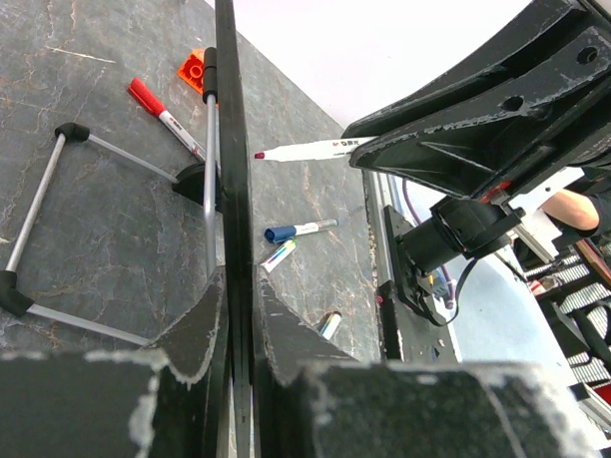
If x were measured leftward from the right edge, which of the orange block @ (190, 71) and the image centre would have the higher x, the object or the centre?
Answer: the object
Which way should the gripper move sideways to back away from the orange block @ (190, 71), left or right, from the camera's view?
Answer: right
